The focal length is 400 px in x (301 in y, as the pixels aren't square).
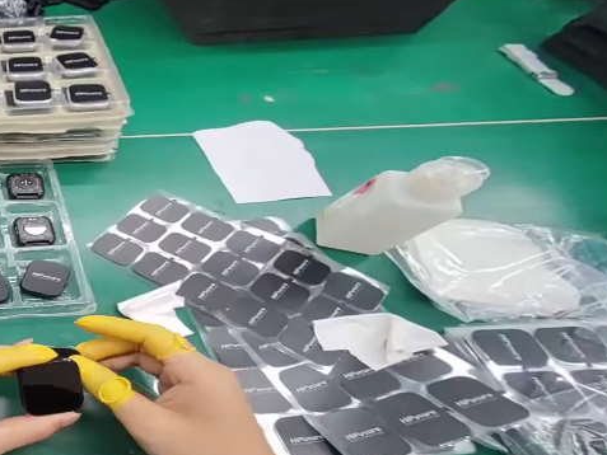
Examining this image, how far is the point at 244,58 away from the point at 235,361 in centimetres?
56.5

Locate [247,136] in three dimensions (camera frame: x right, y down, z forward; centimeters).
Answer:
(-4.4, -13.7, 57.0)

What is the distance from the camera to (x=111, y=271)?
372 mm

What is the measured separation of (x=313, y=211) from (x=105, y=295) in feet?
0.832

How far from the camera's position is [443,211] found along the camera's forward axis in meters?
0.482

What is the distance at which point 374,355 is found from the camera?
0.438 m

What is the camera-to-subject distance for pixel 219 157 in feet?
1.768

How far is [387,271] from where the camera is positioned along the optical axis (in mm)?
521

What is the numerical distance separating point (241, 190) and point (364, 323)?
197 mm

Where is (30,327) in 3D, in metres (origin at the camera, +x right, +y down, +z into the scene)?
(-0.169, 0.098, 0.294)

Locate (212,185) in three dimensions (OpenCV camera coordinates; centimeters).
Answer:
(-6.8, -6.5, 51.2)

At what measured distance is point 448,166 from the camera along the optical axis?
46.2 centimetres

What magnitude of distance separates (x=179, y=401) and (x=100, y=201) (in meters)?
0.281

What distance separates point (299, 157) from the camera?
22.72 inches

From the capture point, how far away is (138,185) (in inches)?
18.39

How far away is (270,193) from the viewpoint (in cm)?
53.0
